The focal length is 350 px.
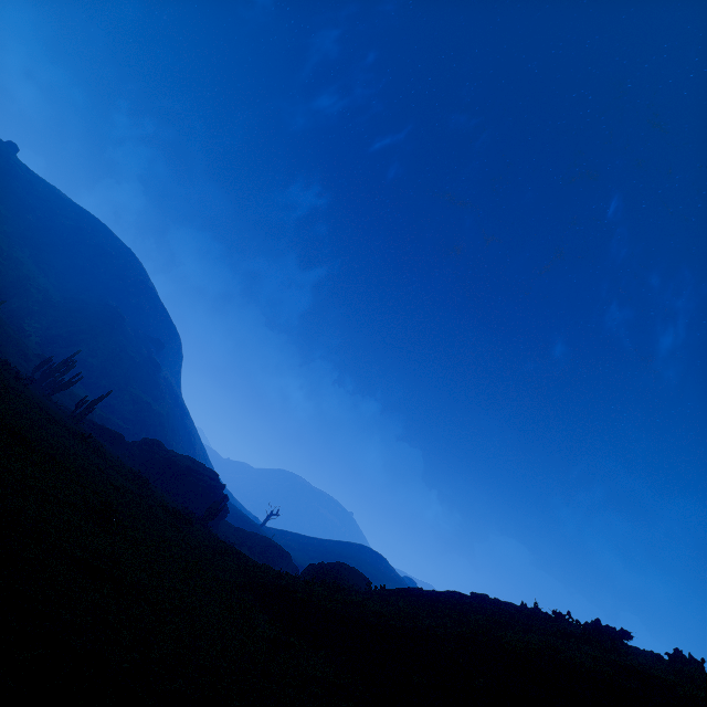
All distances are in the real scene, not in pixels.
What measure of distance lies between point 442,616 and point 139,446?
142 feet

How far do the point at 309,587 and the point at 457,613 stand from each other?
5062mm

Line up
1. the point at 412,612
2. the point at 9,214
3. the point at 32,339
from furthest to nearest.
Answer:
the point at 9,214
the point at 32,339
the point at 412,612

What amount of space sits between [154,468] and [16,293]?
5311 centimetres

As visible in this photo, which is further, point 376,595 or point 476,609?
point 376,595

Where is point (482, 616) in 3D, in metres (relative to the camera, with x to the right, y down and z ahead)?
(4.21, 8.62, 11.56)

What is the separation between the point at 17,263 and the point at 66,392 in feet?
127

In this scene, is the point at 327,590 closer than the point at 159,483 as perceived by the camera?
Yes

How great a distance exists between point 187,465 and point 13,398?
1243 inches

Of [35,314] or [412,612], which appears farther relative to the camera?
[35,314]

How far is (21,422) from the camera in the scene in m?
10.5

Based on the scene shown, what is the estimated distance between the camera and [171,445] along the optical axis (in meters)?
77.7

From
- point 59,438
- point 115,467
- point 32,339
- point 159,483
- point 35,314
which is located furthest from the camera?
point 35,314

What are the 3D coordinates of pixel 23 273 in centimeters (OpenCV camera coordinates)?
(-6530, -1586, 7000)

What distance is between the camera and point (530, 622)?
39.4 ft

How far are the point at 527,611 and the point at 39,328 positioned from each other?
8432cm

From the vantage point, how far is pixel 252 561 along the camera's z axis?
48.0 ft

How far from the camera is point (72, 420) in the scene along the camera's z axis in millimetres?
30875

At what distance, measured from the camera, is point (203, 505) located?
42375 mm

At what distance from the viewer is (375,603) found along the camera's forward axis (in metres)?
11.4

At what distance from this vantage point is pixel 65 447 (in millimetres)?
12461

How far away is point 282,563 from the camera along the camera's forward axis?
4791cm

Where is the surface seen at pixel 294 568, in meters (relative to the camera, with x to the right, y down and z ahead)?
(-8.24, 29.97, 49.31)
